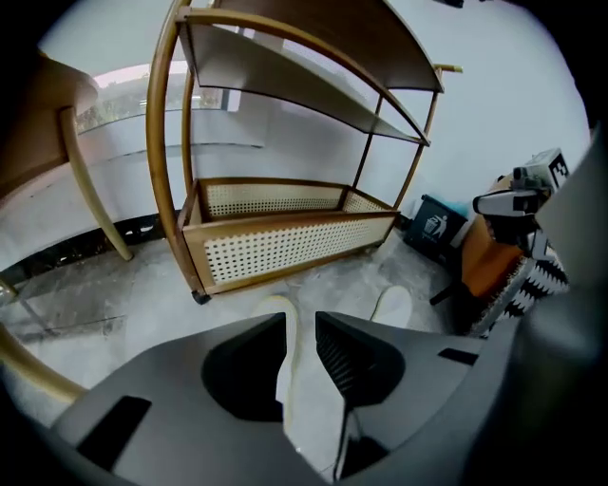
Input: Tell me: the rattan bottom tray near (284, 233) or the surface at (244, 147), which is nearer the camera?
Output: Should be the rattan bottom tray near (284, 233).
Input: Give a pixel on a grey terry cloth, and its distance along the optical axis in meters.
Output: There isn't a grey terry cloth in this view.
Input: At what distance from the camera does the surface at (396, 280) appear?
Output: 0.460 m.
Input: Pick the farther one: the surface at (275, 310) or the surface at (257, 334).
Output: The surface at (275, 310), by depth.
